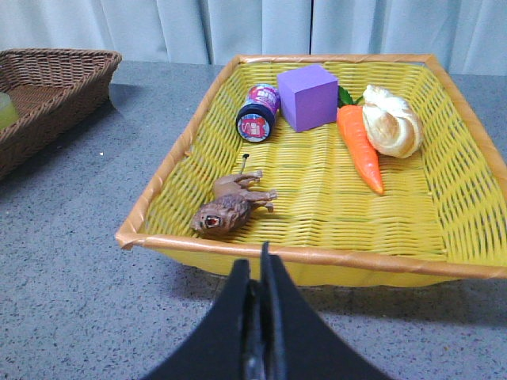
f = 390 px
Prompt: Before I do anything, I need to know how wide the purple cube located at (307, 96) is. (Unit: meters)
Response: 0.074 m

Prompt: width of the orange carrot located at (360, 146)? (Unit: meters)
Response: 0.027 m

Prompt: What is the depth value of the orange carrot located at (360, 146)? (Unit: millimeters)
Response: 436 mm

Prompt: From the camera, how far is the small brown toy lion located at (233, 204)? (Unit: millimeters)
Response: 344 mm

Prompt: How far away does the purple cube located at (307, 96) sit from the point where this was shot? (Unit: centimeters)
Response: 48.0 cm

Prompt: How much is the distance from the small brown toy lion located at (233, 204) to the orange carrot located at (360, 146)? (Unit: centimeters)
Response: 17.6 cm

